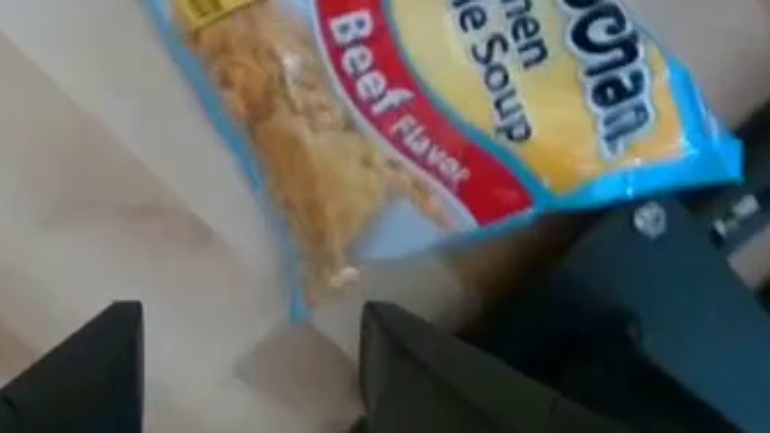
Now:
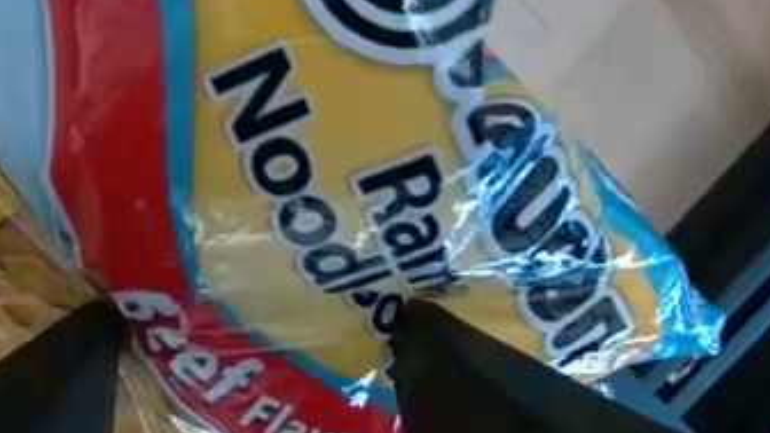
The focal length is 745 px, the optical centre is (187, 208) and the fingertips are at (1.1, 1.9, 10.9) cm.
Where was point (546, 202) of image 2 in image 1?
out of view
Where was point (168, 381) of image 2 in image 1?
[352, 95]
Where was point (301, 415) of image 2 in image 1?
[428, 133]
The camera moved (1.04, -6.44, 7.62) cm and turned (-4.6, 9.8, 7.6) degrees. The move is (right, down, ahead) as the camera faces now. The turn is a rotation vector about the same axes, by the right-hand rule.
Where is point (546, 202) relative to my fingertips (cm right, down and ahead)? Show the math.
Match in image 1: out of view, so can't triangulate
Depth by eye ≈ 9.5 cm
Right of the camera = (x − centre x) × depth ÷ focal length = (546 − 187) × 9.5 ÷ 745 = 4.6 cm
Down from the camera = (y − centre y) × depth ÷ focal length = (202 − 208) × 9.5 ÷ 745 = -0.1 cm
Offset = (right, down, depth) − fingertips = (4.6, -0.1, 9.5) − (1.1, 1.9, 10.9) = (3.5, -2.0, -1.4) cm
Between the fingers? no
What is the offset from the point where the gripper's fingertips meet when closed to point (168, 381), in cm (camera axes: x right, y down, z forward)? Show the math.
Match in image 1: (352, 95)
Lens distortion: small
Corrected for the turn = (352, 95) rotated by (4.6, -9.8, -7.6) degrees = (204, 24)
Parallax in y = 24 − 381 = -357 px
Pixels from centre = 24 − 208 = -184 px
Depth = (focal length × move down − pixels from centre × move ahead) ÷ parallax = (745 × (-6.44) − (-184) × 7.62) ÷ (-357) = (-4797.8 − (-1402.08)) ÷ (-357) = -3395.72 ÷ (-357) = 9.5 cm
Right of the camera = (x − centre x) × depth ÷ focal length = (168 − 187) × 9.5 ÷ 745 = -0.2 cm
Down from the camera = (y − centre y) × depth ÷ focal length = (381 − 208) × 9.5 ÷ 745 = 2.2 cm
Offset = (right, down, depth) − fingertips = (-0.2, 2.2, 9.5) − (1.1, 1.9, 10.9) = (-1.3, 0.3, -1.4) cm
Between the fingers? yes
